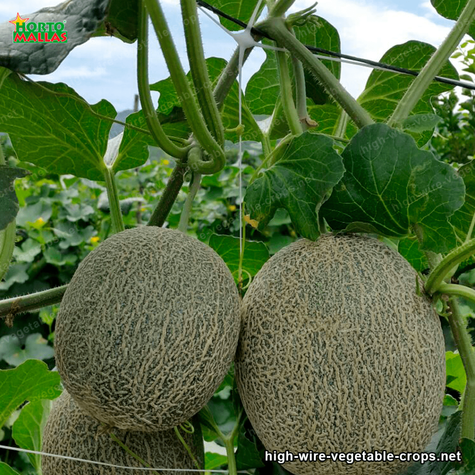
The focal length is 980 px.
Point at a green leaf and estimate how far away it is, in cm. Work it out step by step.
Location: (394, 189)
Edge pixels: (345, 169), (452, 213)
Apparent span = sqrt((452 - 345)^2 + (213 - 169)^2) = 116 px
Actual span ≈ 9.2 cm
Distance from the camera = focal length * actual span / apparent span = 980 * 9.2 / 116 = 77.7 cm
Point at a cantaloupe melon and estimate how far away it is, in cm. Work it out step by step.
Location: (147, 329)
Edge pixels: (112, 426), (181, 234)
Apparent span = sqrt((181 - 112)^2 + (426 - 234)^2) = 204 px
Actual span ≈ 15.4 cm
Distance from the camera = focal length * actual span / apparent span = 980 * 15.4 / 204 = 74.0 cm
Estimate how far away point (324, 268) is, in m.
0.772
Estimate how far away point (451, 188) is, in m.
0.763
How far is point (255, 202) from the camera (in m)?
0.790
